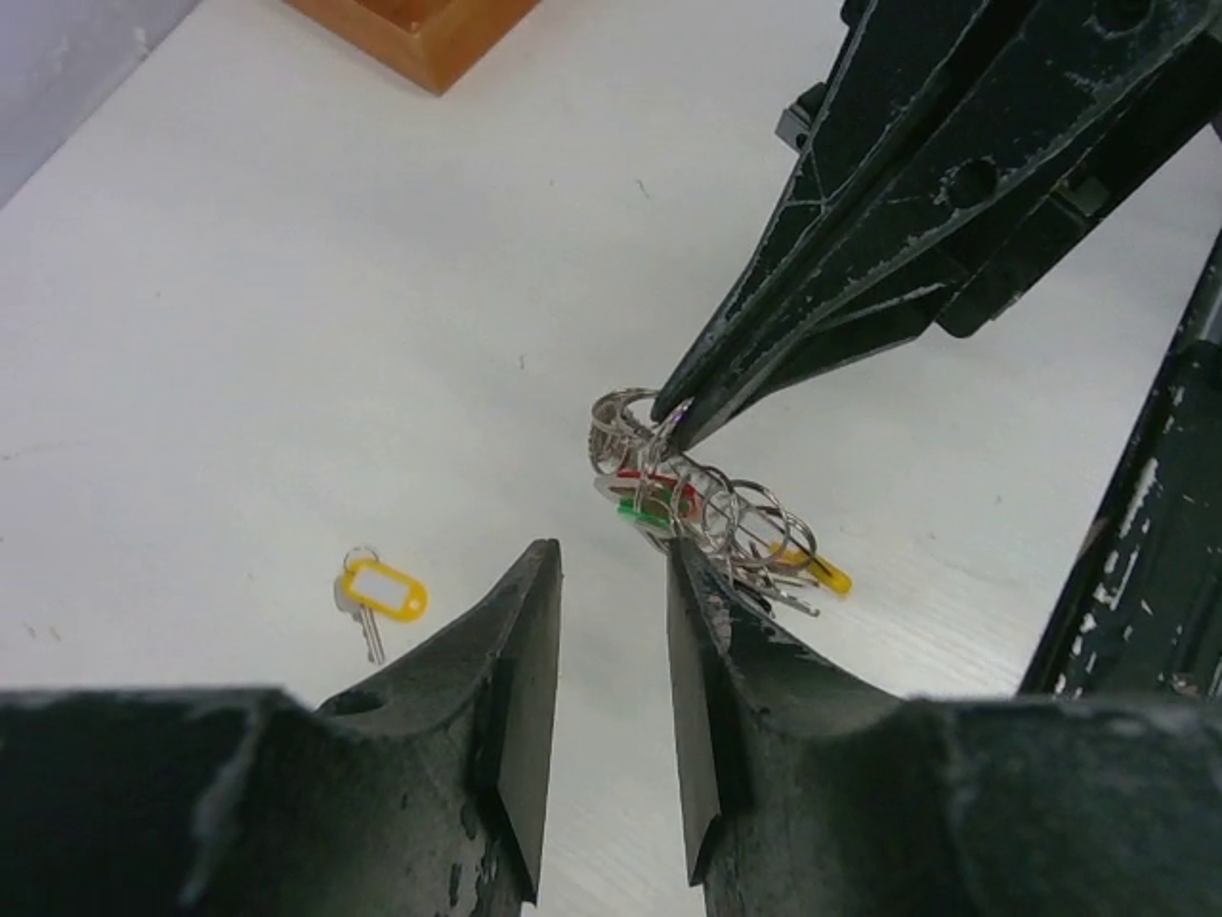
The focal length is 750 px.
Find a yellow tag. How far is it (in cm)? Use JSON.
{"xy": [375, 583], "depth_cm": 39.1}
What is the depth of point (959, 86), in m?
0.134
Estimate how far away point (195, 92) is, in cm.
52.6
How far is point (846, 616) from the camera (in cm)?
36.7
